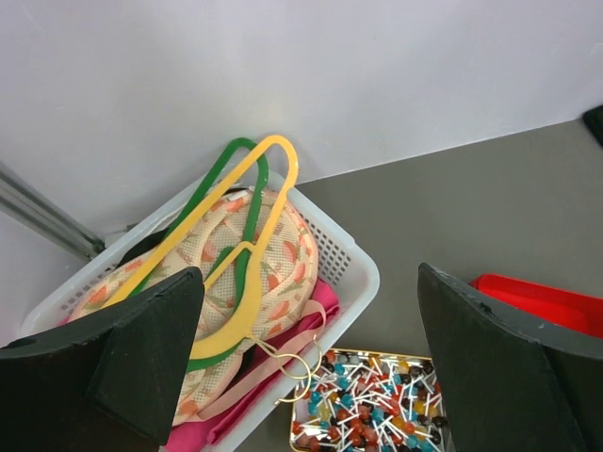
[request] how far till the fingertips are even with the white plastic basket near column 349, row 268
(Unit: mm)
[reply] Approx. 177 millimetres.
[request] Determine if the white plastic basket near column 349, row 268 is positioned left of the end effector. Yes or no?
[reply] No.
